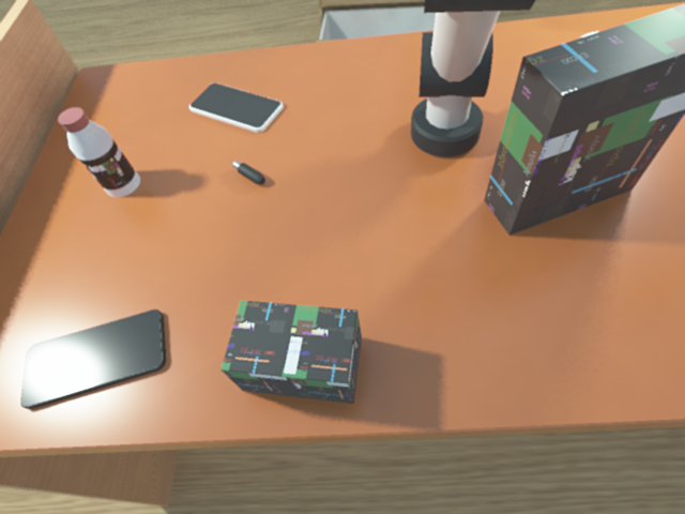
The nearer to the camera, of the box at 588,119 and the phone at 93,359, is the box.
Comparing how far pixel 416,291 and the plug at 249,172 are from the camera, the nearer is pixel 416,291.
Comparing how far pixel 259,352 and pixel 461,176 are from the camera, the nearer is pixel 259,352.
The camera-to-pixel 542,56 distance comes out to 38 cm.
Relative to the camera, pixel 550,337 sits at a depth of 45 cm.
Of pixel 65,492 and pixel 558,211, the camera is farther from pixel 65,492.
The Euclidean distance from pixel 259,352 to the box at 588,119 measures 36 cm.
